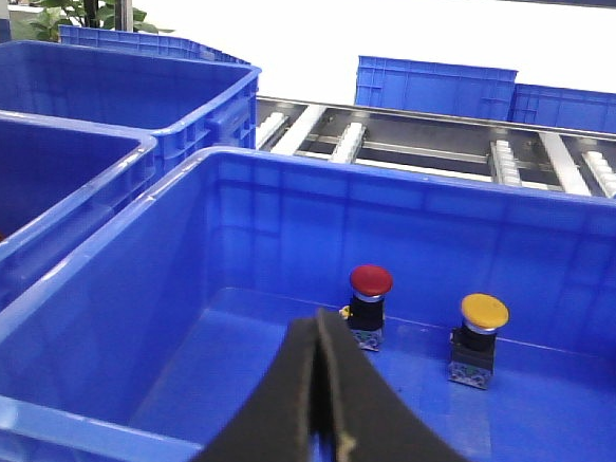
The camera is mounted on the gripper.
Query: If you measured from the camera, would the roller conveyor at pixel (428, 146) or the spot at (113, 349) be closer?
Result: The spot at (113, 349) is closer.
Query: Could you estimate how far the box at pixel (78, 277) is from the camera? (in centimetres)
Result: Estimated at 32.0 cm.
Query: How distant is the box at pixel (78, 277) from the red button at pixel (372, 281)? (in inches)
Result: They're about 9.2 in apart.
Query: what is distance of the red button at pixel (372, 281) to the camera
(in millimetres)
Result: The red button at pixel (372, 281) sits about 449 mm away.
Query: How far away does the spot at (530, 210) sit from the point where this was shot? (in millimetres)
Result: Maybe 429 mm.
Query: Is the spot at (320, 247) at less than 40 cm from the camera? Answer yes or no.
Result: No.
